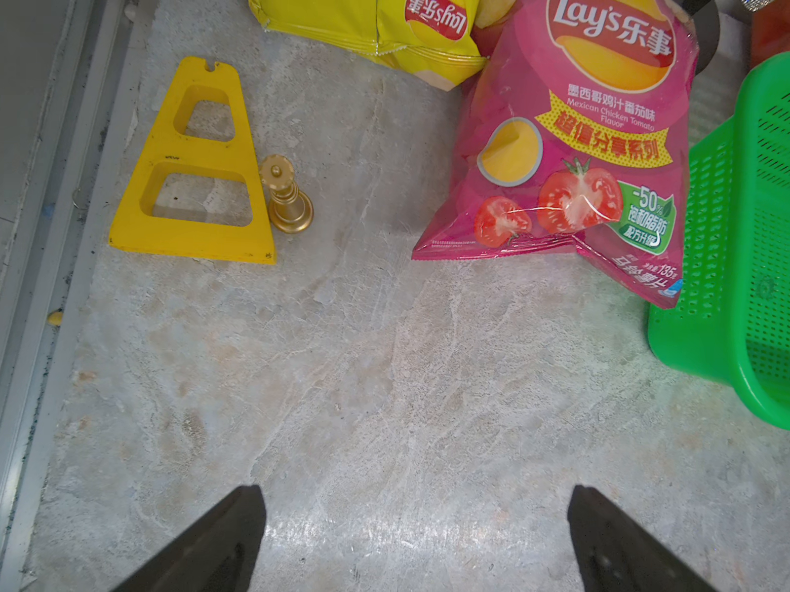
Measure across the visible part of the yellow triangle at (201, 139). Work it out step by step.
Physical span: about 12.1 cm
Opposite edges: (191, 256), (208, 70)
Apparent span = sqrt((208 - 191)^2 + (256 - 70)^2) = 187 px
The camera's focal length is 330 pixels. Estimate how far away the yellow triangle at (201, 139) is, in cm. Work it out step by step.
Distance from the camera = focal length * physical span / apparent span = 330 * 12.1 / 187 = 21.4 cm
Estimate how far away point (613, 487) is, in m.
0.299
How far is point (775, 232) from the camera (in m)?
0.372
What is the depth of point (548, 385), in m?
0.290
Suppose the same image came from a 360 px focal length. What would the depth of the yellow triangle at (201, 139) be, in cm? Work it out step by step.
Distance from the camera = focal length * physical span / apparent span = 360 * 12.1 / 187 = 23.3 cm
